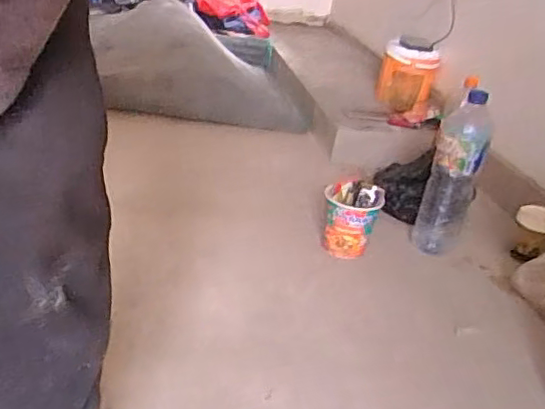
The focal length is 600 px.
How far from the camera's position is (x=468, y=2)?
1610 millimetres

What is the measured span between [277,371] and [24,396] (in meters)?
0.52

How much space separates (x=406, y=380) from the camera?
0.87 metres

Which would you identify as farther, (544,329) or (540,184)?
(540,184)

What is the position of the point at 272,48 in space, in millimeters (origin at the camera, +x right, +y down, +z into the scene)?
(-12, -605, 2377)

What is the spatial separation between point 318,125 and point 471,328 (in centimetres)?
83.5

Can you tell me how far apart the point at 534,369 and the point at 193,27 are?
5.486ft

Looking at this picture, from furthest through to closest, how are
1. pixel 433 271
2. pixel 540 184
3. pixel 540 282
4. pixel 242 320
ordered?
pixel 540 184, pixel 433 271, pixel 540 282, pixel 242 320

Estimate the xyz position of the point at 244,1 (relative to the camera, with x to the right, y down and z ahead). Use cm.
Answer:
(-12.7, -82.7, 248.3)

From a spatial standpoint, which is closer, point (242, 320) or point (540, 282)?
point (242, 320)

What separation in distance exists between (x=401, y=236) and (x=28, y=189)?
1066 mm

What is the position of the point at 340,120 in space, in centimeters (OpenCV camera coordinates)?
(17.1, -22.1, 163.9)

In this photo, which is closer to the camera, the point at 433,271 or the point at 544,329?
the point at 544,329

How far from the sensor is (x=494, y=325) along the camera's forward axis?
3.247 feet

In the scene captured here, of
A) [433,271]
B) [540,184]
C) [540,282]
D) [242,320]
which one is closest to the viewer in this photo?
[242,320]

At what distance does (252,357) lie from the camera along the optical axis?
0.85 m

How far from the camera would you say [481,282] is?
1109 mm

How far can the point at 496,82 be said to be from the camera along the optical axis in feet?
4.97

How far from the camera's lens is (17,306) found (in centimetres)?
30.6

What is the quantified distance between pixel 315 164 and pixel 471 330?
0.73m

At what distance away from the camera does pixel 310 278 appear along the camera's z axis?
1.06 metres

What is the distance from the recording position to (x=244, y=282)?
3.399ft

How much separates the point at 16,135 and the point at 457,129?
0.98 m
